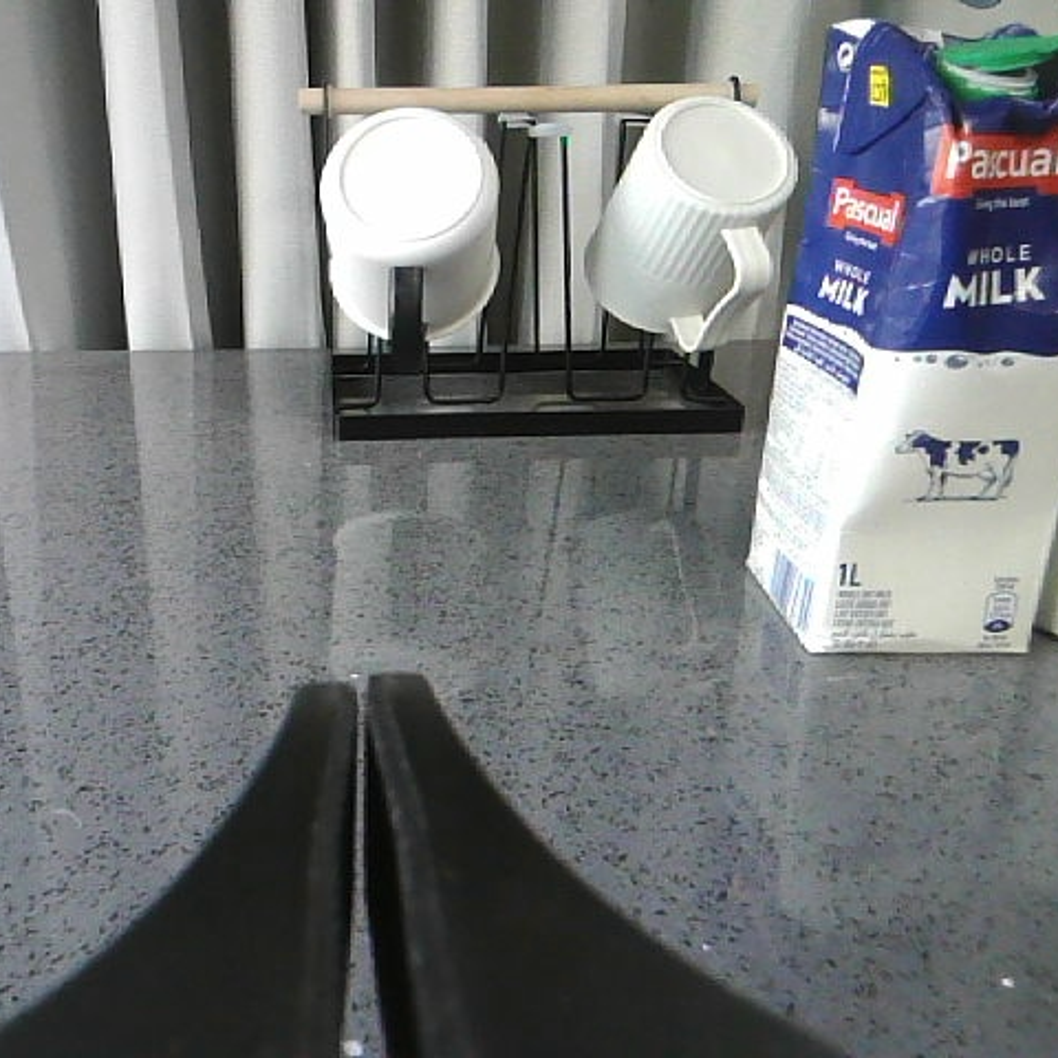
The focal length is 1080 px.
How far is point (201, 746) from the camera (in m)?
0.328
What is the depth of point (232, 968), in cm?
6.6
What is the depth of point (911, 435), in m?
0.336
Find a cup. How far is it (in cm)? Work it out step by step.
Location: (677, 252)
Edge pixels: (620, 182), (771, 254)
Span in the image = √((771 - 620)² + (254 - 182)²) = 167 px
Real span ≈ 8.5 cm
Distance from the camera = focal length × real span / span in the image = 1080 × 8.5 / 167 = 55.0 cm
